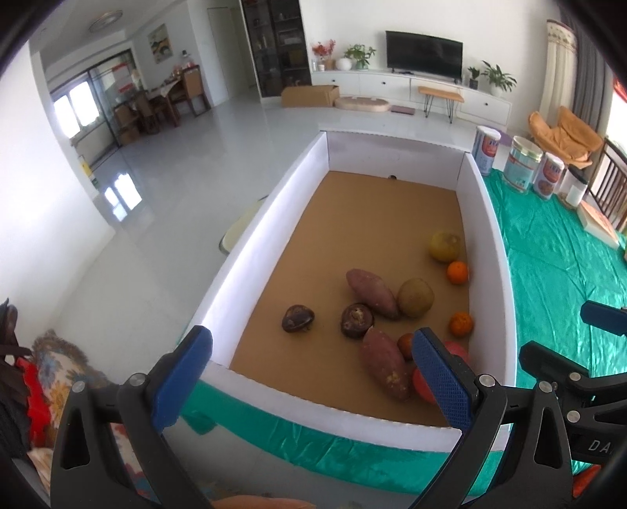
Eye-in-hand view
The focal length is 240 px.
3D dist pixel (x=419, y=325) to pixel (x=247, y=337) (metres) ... 0.217
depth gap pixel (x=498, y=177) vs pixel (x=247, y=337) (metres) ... 0.170
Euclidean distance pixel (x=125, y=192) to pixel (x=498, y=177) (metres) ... 2.803
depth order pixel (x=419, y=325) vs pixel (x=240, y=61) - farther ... pixel (x=240, y=61)
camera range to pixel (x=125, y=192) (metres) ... 1.873
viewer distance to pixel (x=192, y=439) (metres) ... 0.628
